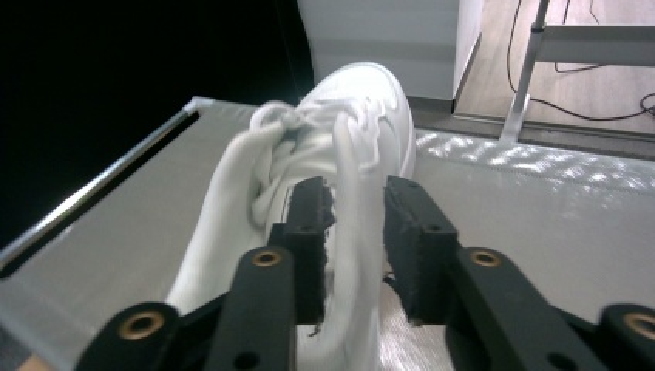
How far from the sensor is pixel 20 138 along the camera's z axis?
0.739 m

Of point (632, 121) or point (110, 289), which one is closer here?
point (110, 289)

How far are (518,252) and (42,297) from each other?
1.039 ft

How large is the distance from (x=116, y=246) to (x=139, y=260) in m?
0.031

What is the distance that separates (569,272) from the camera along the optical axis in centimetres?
18.1

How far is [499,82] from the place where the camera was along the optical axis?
174.7 centimetres

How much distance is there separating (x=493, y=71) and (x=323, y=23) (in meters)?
0.965

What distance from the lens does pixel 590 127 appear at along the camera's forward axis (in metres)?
1.411

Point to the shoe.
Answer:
(351, 232)

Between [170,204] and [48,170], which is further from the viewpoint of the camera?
[48,170]

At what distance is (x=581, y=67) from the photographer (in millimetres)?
1723

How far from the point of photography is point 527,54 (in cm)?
134.3

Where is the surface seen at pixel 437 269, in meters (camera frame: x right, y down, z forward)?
(0.026, 0.020, 0.079)

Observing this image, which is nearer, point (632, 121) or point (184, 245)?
point (184, 245)

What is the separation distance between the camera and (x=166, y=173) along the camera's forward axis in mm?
315

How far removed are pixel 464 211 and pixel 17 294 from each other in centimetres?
31.9

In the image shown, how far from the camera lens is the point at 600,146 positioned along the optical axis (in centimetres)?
133.2

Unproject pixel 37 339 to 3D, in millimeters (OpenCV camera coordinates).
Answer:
(-179, 96, 207)
